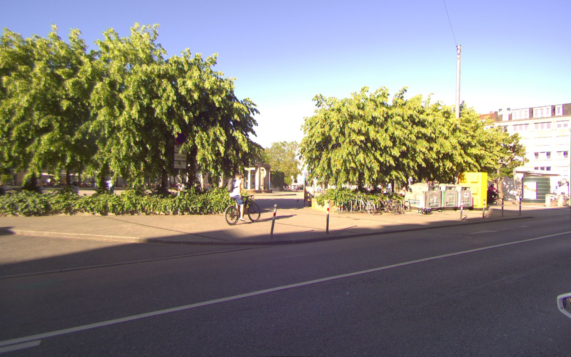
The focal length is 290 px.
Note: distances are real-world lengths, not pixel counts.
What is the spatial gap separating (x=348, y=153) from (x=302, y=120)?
12.1 feet

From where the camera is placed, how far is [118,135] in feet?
37.5

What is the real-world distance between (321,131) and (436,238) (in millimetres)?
9142

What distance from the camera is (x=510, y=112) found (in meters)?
68.9

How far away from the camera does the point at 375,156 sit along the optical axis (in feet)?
54.8

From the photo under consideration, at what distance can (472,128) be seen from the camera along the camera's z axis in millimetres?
20882

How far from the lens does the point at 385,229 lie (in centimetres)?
1049

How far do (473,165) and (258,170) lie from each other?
869 inches

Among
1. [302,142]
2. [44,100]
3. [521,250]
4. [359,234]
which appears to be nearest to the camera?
[521,250]

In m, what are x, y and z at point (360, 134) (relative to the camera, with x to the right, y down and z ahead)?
(3.71, -2.26, 14.97)

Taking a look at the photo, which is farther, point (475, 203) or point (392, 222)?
point (475, 203)

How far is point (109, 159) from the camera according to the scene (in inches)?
472

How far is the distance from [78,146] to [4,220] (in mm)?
3455

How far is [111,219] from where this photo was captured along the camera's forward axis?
11.0 metres

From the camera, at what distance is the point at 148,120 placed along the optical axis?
12612mm

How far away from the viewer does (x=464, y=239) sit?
8.26 metres

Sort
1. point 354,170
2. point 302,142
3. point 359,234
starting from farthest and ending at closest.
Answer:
point 302,142 → point 354,170 → point 359,234

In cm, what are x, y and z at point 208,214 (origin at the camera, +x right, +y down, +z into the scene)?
(-362, 146, 1335)

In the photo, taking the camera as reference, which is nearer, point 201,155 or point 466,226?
point 466,226

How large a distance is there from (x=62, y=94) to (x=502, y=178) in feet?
145

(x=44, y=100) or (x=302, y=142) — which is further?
(x=302, y=142)

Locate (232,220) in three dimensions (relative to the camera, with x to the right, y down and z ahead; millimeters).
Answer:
(-2143, 1487, 11371)

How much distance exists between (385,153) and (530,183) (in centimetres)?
2514
